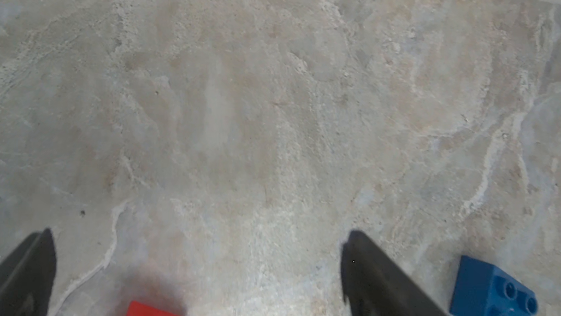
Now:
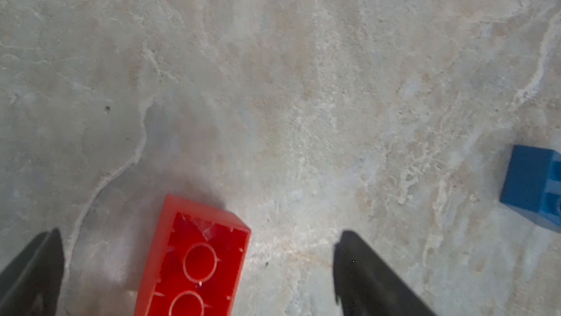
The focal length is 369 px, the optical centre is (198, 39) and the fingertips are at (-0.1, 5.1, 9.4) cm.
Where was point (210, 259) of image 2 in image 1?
out of view
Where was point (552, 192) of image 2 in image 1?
[494, 307]
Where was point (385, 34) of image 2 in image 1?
[341, 145]
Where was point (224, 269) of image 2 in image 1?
out of view
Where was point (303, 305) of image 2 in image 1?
out of view
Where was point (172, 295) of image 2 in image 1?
out of view
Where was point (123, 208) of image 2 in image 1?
[89, 312]
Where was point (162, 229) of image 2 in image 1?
out of view
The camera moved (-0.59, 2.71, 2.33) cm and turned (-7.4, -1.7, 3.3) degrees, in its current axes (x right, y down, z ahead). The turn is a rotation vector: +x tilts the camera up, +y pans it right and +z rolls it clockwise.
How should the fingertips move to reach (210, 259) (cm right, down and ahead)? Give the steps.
Same point in image 1: out of view, so can't triangulate
Depth by eye ≈ 13.8 cm
Right of the camera ≈ 0.5 cm
Down from the camera ≈ 7.7 cm
Offset = (right, down, depth) - fingertips = (0.5, 7.7, 13.8) - (-0.1, 5.1, 9.4) = (0.6, 2.6, 4.4) cm
Between the fingers? no
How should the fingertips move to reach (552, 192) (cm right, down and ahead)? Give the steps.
Same point in image 1: (494, 307)
Lens distortion: small
Without the rotation = (494, 307) rotated by (7.4, 1.7, -3.3) degrees = (501, 229)
Shift in x = 501 - 552 = -51 px
Pixels from centre = 501 - 198 = 303 px
Depth = (focal length * move right - pixels from centre * move ahead) / shift = (369 * (-0.59) - 303 * 2.33) / (-51) = (-217.71 - 705.99) / (-51) = -923.7 / (-51) = 18.1 cm
Right of the camera ≈ 17.5 cm
Down from the camera ≈ 7.0 cm
Offset = (right, down, depth) - fingertips = (17.5, 7.0, 18.1) - (-0.1, 5.1, 9.4) = (17.6, 1.9, 8.7) cm
Between the fingers? no
